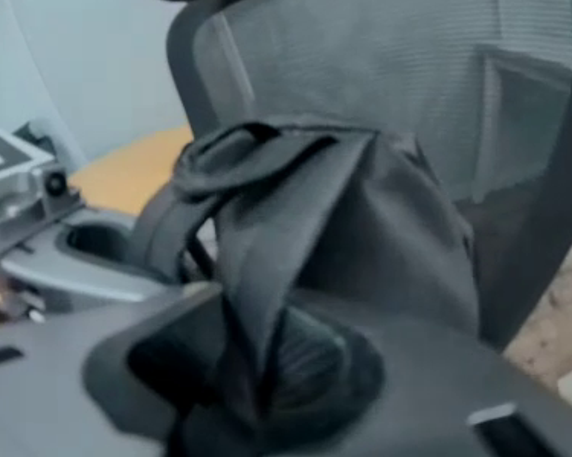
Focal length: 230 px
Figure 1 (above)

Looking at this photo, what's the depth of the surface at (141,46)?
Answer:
59.9 centimetres
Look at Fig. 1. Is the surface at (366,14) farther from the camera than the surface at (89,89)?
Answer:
no
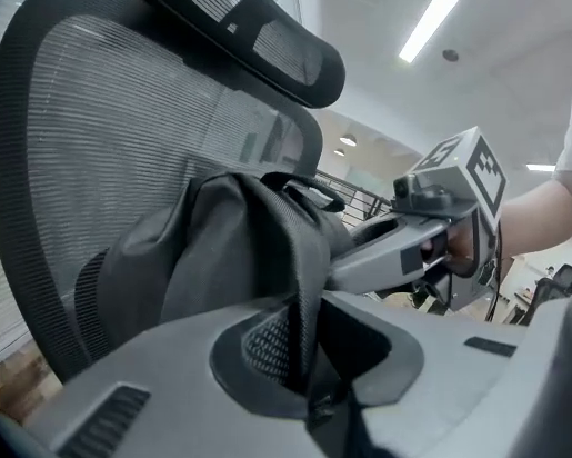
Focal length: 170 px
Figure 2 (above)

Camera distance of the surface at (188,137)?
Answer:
19.2 centimetres
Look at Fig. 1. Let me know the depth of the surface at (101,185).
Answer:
54.1 centimetres
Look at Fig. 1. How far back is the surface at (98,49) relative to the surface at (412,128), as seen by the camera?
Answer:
36.7 centimetres
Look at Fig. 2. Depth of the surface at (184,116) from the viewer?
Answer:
17.6 centimetres
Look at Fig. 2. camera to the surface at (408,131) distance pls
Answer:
222.6 centimetres
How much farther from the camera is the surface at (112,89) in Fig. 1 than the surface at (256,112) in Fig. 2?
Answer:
46.1 centimetres
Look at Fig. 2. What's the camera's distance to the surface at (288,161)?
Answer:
33.9 centimetres
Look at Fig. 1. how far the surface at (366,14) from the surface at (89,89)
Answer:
122.0 centimetres
